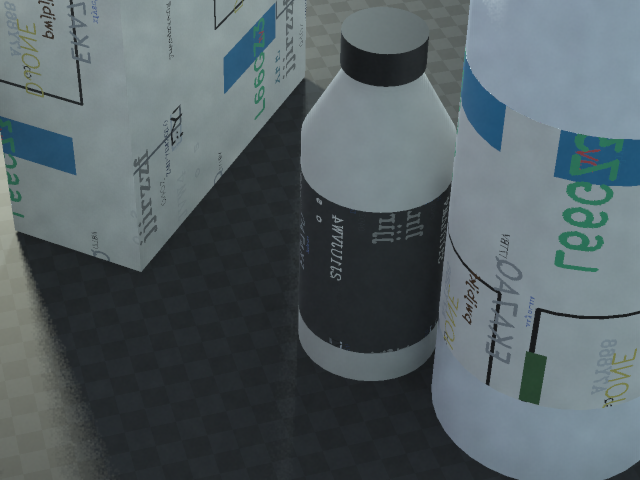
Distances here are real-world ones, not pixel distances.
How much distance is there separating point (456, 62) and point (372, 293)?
0.236 meters

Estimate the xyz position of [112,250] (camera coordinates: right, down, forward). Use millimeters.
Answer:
(-87, 4, 605)

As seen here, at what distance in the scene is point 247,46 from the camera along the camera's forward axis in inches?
25.25

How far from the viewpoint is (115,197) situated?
58.5 centimetres

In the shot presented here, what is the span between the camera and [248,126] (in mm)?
669

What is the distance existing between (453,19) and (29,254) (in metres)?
0.275

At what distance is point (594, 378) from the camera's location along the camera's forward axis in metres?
0.487

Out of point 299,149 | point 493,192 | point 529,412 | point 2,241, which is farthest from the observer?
point 299,149

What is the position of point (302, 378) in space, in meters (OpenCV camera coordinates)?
(-0.007, 0.054, 0.561)

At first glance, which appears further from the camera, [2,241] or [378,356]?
[2,241]

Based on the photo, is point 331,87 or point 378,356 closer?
point 331,87

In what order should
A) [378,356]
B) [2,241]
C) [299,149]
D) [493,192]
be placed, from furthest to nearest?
[299,149] → [2,241] → [378,356] → [493,192]

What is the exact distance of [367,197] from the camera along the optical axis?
50.2cm

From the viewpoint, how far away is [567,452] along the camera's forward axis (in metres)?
0.511

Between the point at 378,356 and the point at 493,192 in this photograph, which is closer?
the point at 493,192

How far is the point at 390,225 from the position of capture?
1.674 ft

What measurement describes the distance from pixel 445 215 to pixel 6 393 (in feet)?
0.592

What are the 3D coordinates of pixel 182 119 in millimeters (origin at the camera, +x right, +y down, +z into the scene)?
(-57, -50, 600)

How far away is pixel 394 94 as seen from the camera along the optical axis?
49.1cm

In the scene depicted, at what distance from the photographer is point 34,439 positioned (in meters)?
0.534

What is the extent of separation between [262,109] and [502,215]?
244 millimetres

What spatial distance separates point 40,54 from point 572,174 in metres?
0.225

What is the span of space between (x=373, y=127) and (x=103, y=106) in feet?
0.395
